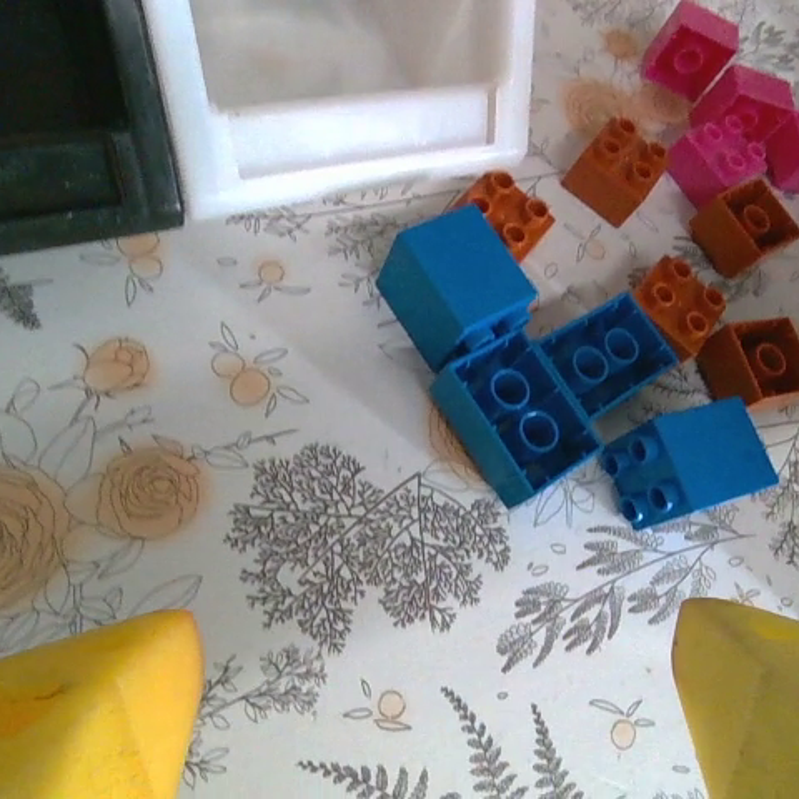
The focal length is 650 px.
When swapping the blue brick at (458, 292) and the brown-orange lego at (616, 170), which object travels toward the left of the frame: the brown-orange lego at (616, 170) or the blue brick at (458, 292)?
the brown-orange lego

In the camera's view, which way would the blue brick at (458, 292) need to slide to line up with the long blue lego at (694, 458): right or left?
right

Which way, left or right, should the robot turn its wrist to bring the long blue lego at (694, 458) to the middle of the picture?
right

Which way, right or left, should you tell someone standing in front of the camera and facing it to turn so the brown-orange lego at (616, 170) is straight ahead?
left

